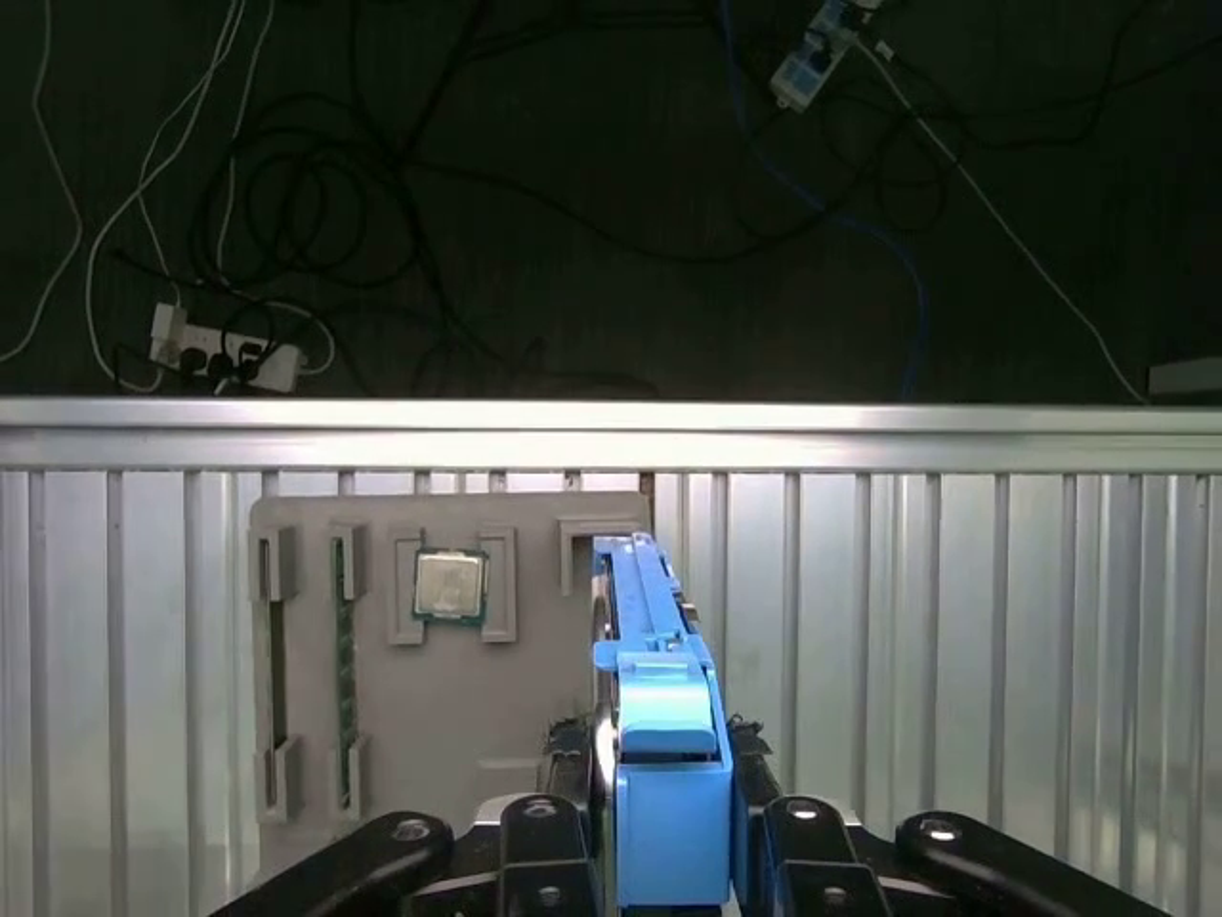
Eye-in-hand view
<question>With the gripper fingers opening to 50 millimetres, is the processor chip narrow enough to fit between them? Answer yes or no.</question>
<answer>yes</answer>
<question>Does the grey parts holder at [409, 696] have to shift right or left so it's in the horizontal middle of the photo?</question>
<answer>right</answer>
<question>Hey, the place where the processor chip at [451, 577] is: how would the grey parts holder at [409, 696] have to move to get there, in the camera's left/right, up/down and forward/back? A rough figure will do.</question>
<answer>right 25 millimetres; up 63 millimetres; back 12 millimetres</answer>
